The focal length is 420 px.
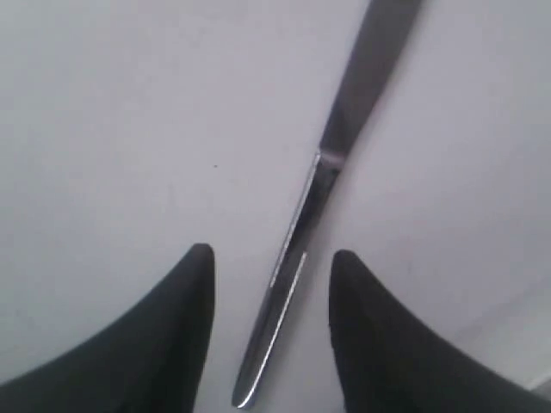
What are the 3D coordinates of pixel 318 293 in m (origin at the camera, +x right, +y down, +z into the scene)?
(0.018, 0.045, 0.178)

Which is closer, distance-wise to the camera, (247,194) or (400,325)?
(400,325)

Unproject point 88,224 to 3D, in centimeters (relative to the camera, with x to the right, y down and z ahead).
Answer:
(-7.6, 1.5, 17.4)

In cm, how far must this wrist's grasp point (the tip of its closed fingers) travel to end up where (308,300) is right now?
6.2

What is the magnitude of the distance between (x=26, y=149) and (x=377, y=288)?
14.5 centimetres

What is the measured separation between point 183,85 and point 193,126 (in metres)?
0.016

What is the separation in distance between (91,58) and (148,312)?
0.379 feet

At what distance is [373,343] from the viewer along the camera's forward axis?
0.097 metres

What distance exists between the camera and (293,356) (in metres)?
0.182

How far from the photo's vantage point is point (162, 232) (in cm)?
17.5

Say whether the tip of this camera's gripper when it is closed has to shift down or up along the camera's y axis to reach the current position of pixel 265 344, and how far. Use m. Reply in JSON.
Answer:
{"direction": "down", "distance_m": 0.035}

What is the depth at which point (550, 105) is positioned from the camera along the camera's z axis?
0.545 ft

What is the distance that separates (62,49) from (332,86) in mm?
104

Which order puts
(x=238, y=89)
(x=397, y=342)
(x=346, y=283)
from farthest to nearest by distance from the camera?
1. (x=238, y=89)
2. (x=346, y=283)
3. (x=397, y=342)

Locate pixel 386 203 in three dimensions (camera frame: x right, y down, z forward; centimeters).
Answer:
(4.5, 0.6, 17.1)

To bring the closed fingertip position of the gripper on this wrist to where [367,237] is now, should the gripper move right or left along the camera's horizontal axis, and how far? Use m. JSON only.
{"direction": "right", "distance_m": 0.038}

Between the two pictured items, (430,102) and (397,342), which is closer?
(397,342)

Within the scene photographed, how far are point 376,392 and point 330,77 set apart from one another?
11.3 cm

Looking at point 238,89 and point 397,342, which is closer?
point 397,342

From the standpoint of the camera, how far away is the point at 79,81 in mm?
166

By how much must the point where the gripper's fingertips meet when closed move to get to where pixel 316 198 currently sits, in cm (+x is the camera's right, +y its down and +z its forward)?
(1.8, -2.8, 5.2)

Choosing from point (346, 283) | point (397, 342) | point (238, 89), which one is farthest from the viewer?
point (238, 89)

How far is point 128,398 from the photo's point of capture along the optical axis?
67mm

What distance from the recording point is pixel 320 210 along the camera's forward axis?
173 mm

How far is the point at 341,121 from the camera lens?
0.168 meters

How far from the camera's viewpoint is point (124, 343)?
0.077 m

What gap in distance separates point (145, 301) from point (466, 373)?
6.5cm
